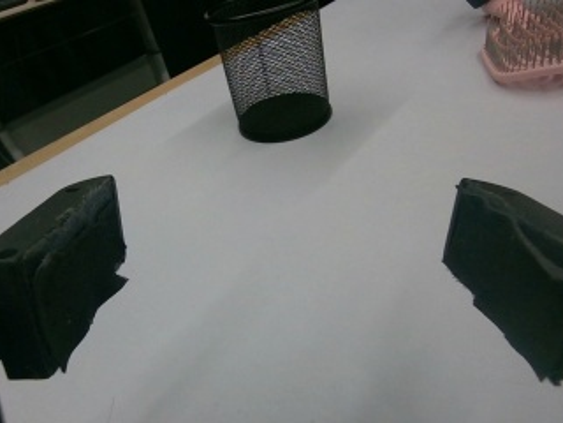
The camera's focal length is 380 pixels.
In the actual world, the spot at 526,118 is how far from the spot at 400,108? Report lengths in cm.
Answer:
9.0cm
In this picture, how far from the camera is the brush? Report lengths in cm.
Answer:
31.4cm
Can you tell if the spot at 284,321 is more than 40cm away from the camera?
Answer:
no
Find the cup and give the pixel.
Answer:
278,71
